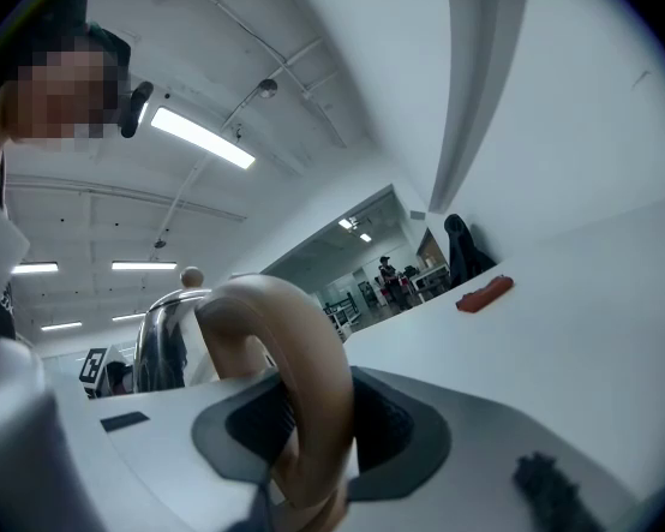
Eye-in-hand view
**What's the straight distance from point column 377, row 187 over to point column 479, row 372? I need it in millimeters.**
2641 millimeters.

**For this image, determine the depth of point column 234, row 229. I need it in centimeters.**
368.4 centimeters.

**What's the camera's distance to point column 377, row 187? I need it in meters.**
2.453 meters.

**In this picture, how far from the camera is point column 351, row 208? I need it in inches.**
102.9 inches.

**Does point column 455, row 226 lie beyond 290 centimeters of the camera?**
Nope.

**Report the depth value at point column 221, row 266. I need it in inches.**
153.0 inches.

